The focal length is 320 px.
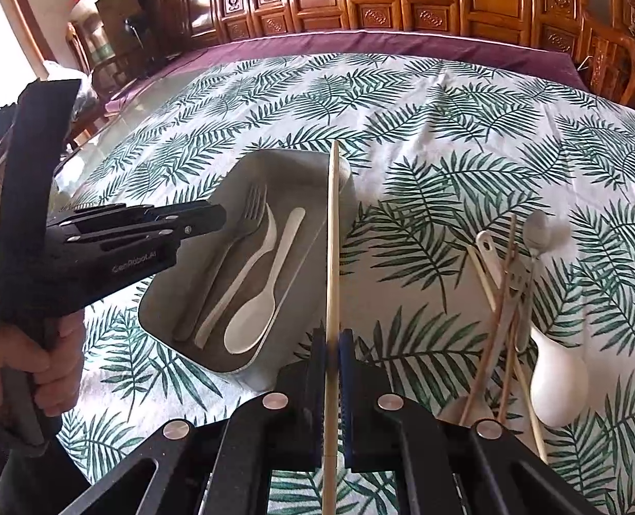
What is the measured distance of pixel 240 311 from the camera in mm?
261

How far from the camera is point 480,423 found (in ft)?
0.218

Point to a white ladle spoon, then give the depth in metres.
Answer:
[558, 388], 0.158 metres

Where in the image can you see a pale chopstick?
(332, 249)

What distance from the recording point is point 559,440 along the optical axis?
14.9 cm

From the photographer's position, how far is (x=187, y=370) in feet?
0.809

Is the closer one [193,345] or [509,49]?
[193,345]

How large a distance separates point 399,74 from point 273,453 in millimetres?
566

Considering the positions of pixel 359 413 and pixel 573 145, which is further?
pixel 573 145

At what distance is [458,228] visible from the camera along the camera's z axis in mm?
271

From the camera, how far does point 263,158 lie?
1.025ft

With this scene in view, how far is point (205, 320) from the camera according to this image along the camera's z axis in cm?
26.4

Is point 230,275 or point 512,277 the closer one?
point 512,277

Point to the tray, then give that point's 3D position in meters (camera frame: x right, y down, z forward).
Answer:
(190,342), at (-0.114, 0.075, 0.260)

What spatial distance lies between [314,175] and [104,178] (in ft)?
1.517

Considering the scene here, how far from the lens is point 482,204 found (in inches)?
11.01

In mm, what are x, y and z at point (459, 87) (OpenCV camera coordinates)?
(222, -272, 415)

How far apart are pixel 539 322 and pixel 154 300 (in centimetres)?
31.7

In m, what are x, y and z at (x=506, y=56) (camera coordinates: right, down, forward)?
(0.573, -0.628, 0.701)

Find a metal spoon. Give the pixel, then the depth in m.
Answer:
[537,229], 0.237 m

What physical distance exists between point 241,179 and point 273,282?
115 millimetres
